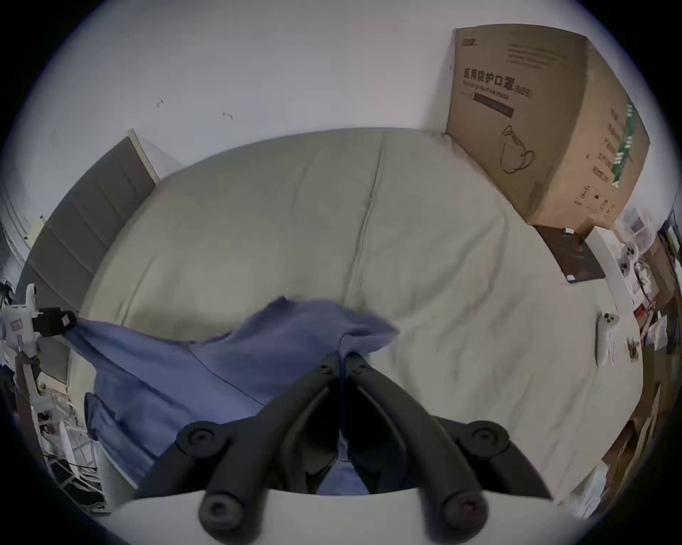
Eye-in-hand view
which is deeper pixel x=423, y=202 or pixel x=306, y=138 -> pixel x=306, y=138
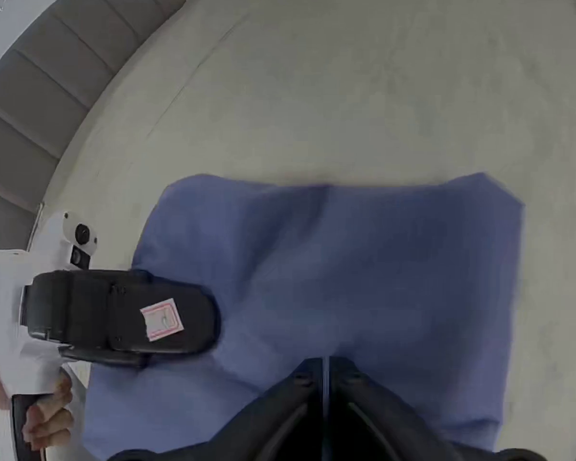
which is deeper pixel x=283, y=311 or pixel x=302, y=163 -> pixel x=302, y=163
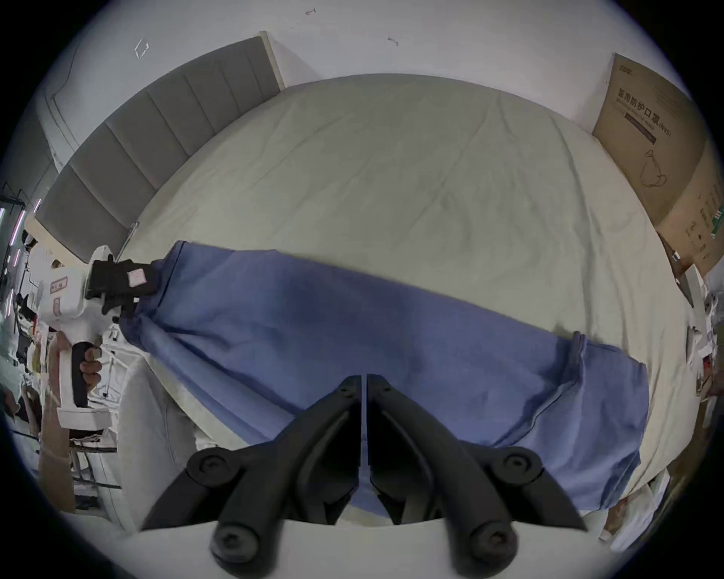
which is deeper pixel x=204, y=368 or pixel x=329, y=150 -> pixel x=329, y=150
